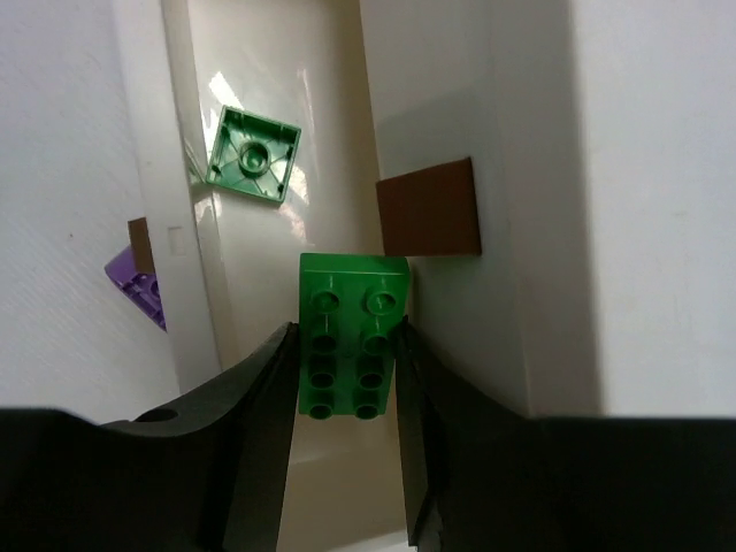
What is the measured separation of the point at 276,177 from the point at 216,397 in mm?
125

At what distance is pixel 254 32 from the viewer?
7.74 inches

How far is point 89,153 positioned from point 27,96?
0.042 meters

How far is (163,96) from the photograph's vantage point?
0.132 m

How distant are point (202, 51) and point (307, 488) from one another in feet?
0.650

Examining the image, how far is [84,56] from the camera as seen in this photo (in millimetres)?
254

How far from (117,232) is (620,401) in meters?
0.278

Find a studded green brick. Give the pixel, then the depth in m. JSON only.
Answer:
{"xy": [351, 335], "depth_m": 0.139}

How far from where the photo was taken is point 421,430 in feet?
0.273

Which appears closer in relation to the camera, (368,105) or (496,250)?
(496,250)

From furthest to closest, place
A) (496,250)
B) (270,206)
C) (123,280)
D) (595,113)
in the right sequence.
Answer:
(123,280) → (270,206) → (496,250) → (595,113)

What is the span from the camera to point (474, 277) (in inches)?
3.89

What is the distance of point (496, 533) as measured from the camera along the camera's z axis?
4.8cm

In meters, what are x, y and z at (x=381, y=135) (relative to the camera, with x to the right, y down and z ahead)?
(0.004, -0.046, 0.139)

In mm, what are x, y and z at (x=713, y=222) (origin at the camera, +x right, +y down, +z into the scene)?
(52, -9, 67)

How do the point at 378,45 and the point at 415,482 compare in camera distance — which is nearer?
the point at 415,482

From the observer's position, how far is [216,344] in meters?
0.144

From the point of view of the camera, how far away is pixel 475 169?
3.59 inches
